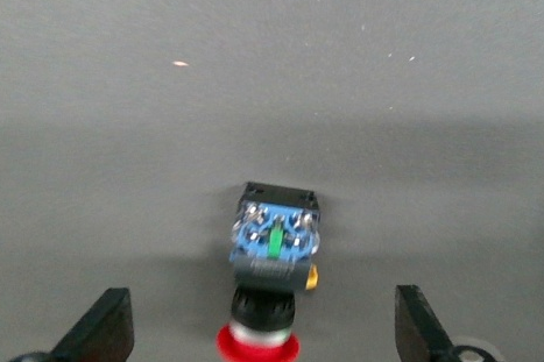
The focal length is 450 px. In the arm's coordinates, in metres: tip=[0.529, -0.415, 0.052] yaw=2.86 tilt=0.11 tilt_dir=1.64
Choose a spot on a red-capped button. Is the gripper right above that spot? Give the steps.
Red-capped button: pixel (267, 275)
Spot straight below the gripper: (266, 282)
Offset right in the picture ≈ 0.000 m
Offset up in the picture ≈ 0.003 m
Picture right, in the arm's axes = (cos(yaw), sin(yaw)) = (cos(2.86), sin(2.86)) = (-0.961, 0.278)
Picture up, in the arm's axes = (-sin(yaw), cos(yaw)) = (-0.278, -0.961)
Move = offset right × picture right + offset up × picture up = 0.000 × (-0.961, 0.278) + 0.003 × (-0.278, -0.961) = (-0.001, -0.003) m
Target = tip + move = (0.529, -0.415) + (-0.001, -0.003) = (0.528, -0.418) m
Distance to move = √((-0.001)² + (-0.003)²) = 0.003 m
Lined up (within 0.02 m)? 0.003 < 0.02, so yes
